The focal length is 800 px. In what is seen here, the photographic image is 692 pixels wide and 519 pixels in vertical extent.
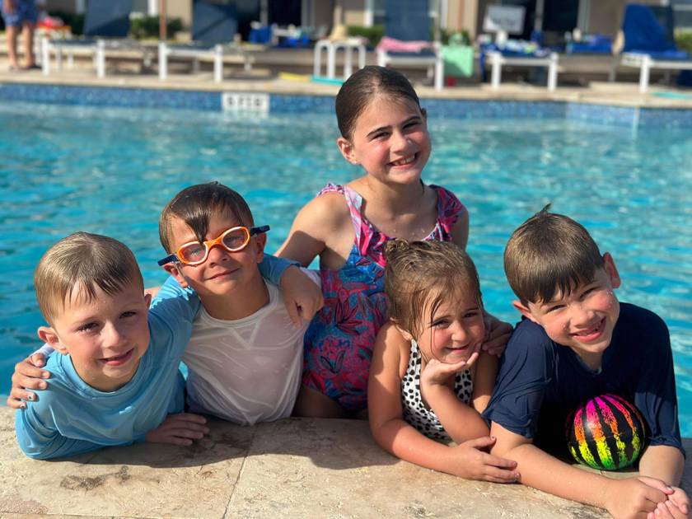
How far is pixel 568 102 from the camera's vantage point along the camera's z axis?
46.4 feet

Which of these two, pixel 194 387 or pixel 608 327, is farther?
pixel 194 387

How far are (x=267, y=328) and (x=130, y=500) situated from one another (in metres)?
0.77

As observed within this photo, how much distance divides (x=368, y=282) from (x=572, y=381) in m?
0.91

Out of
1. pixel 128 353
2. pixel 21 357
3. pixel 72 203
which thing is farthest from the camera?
pixel 72 203

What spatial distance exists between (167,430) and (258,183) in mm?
6239

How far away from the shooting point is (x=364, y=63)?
16562mm

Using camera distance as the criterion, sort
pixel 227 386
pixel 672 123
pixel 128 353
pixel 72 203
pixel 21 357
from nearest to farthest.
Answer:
pixel 128 353 → pixel 227 386 → pixel 21 357 → pixel 72 203 → pixel 672 123

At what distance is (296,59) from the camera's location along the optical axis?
17547 millimetres

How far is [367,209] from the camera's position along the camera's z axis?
330 cm

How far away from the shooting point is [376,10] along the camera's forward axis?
1958 centimetres

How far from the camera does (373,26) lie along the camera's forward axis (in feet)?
59.2

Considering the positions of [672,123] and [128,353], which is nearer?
[128,353]

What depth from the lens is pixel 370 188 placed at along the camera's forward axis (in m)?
3.34

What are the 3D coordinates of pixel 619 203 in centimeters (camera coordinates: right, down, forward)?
(283, -58, 827)

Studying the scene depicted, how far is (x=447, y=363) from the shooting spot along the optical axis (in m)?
2.73

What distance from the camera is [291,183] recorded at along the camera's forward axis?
895 centimetres

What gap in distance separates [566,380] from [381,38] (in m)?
15.9

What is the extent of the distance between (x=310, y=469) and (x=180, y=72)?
15.6 metres

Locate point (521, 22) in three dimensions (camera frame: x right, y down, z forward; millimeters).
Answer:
(4037, -5462, 18438)

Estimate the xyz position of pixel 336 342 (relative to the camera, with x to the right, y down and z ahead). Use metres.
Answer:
(-0.04, 0.33, 3.20)

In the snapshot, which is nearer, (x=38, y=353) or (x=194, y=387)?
(x=38, y=353)

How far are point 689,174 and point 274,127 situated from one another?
19.7 ft
